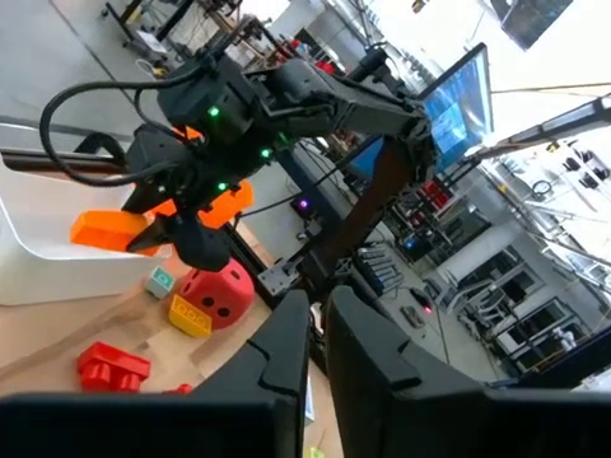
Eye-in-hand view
Query: Is the tub @ (13, 260) at a distance of less than 18 inches from the tips of the gripper fingers?
A. No
B. Yes
Result: B. Yes
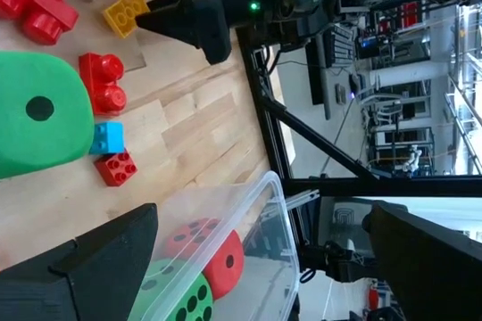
Query: Is the green die at a distance of less than 14 inches from the tips of the gripper fingers?
A. Yes
B. No
Result: A. Yes
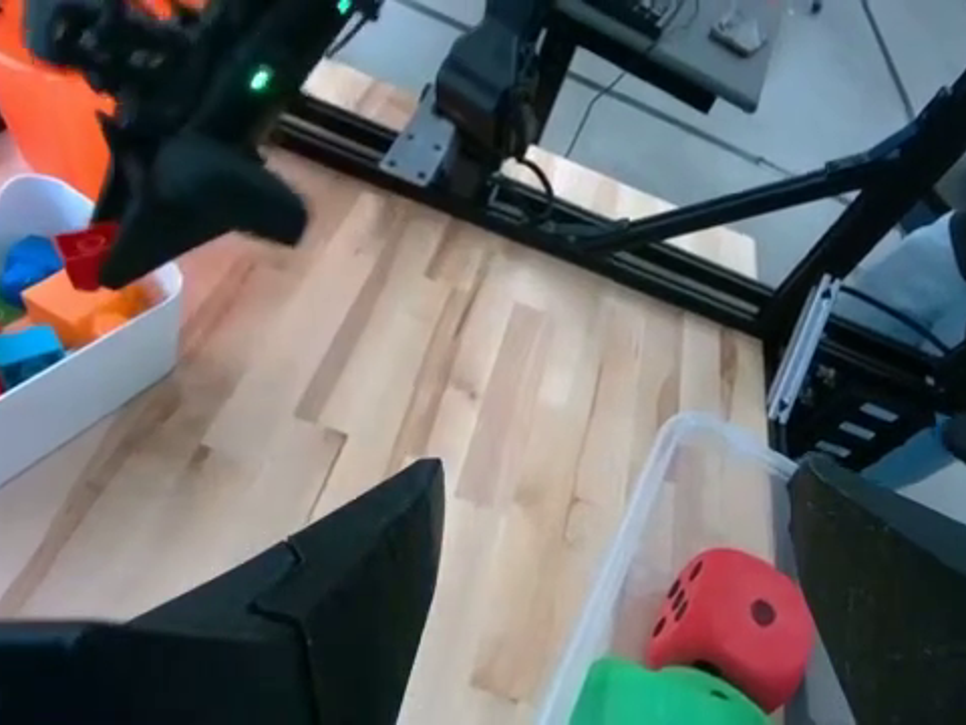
Query: Is the tub @ (45, 383) at a distance of less than 7 inches from the tips of the gripper fingers?
A. Yes
B. No
Result: B. No
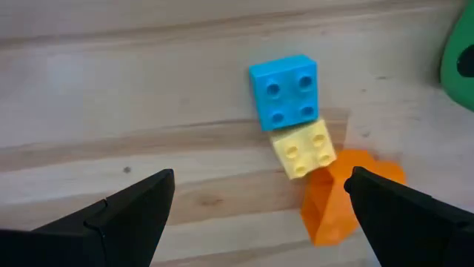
Query: Is the yellow block @ (303, 150) at a distance of less than 3 inches from the tips of the gripper fingers?
A. No
B. Yes
Result: B. Yes
